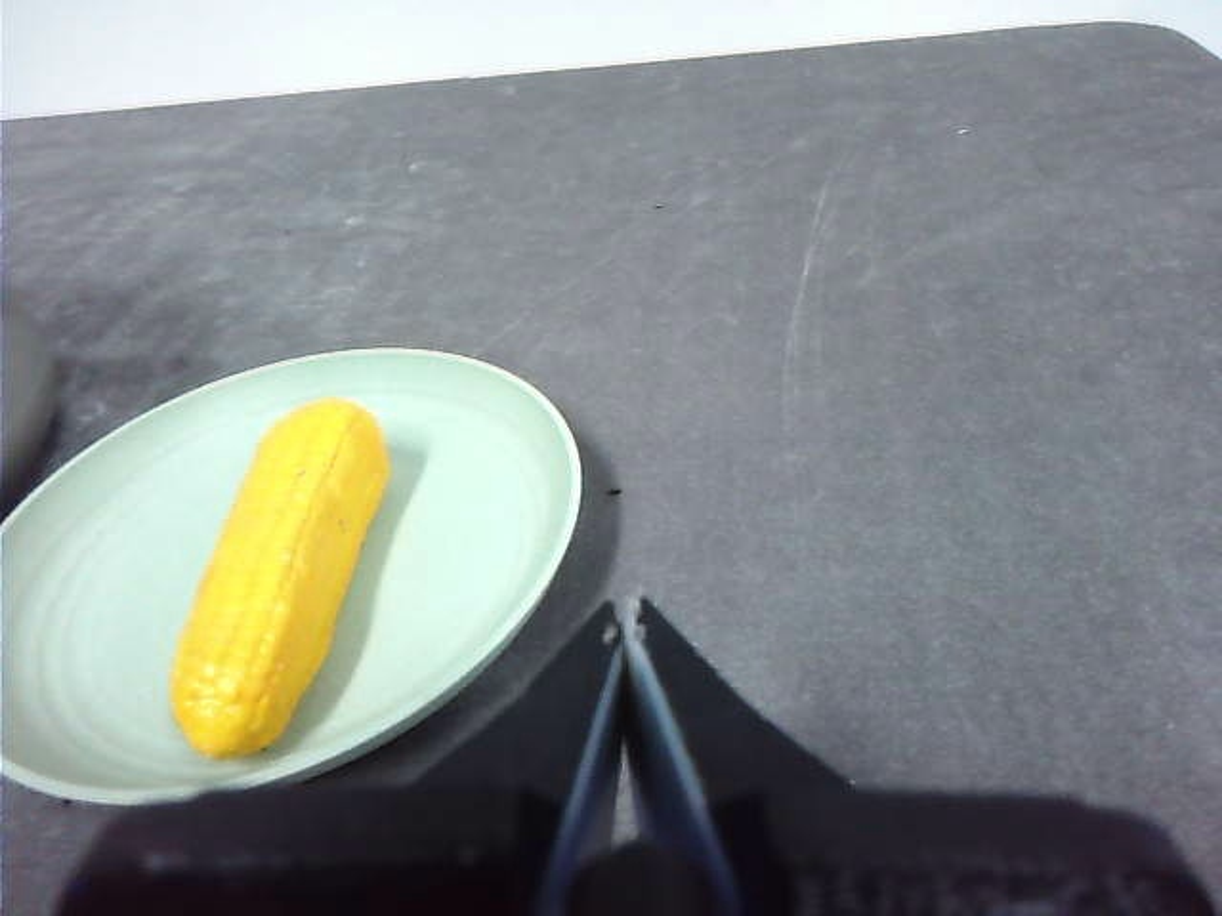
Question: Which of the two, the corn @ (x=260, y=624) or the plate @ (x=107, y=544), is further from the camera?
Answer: plate

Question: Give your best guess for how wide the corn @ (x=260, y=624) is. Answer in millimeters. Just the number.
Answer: 39

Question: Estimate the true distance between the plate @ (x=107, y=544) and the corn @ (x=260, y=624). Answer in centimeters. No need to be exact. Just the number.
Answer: 12

